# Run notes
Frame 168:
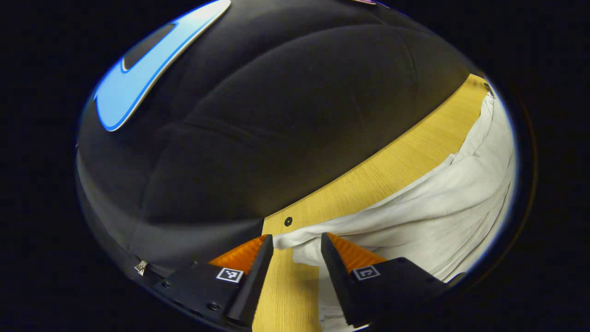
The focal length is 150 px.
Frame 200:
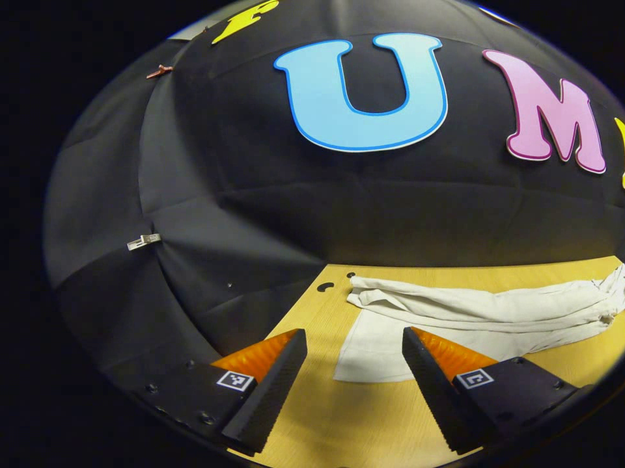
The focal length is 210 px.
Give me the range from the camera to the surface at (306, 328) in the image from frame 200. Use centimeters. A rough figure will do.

38

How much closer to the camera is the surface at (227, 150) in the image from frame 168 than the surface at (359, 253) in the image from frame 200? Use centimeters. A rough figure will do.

35

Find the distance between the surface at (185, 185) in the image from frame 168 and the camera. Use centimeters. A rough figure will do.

21

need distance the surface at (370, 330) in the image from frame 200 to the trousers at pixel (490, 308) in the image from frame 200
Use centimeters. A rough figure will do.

25

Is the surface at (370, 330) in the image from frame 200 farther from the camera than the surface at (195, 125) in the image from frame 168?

Yep.

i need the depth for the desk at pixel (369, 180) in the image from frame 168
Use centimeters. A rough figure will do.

25

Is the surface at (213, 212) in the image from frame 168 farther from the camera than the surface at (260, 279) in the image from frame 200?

Nope.

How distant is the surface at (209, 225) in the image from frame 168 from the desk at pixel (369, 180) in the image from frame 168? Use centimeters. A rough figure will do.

41

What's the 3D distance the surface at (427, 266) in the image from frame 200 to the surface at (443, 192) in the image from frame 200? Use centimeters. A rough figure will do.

25

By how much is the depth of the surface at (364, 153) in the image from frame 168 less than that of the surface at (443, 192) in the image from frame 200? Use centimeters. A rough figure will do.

8

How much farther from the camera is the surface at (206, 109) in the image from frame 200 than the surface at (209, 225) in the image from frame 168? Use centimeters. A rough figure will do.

8

